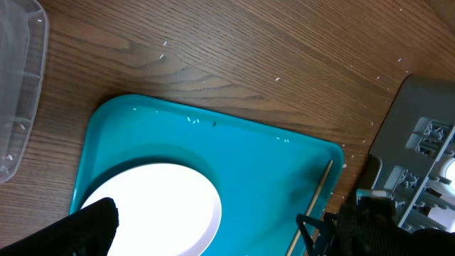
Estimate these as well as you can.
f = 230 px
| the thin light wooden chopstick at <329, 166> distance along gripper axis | 0.280 m |
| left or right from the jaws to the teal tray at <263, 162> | right |
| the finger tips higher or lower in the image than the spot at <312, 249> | higher |
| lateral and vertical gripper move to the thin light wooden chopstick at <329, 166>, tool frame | 0.186 m right and 0.176 m down |
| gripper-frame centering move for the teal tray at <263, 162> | 0.055 m right and 0.136 m down |
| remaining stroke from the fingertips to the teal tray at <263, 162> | 0.234 m |
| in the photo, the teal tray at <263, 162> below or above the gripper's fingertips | above |
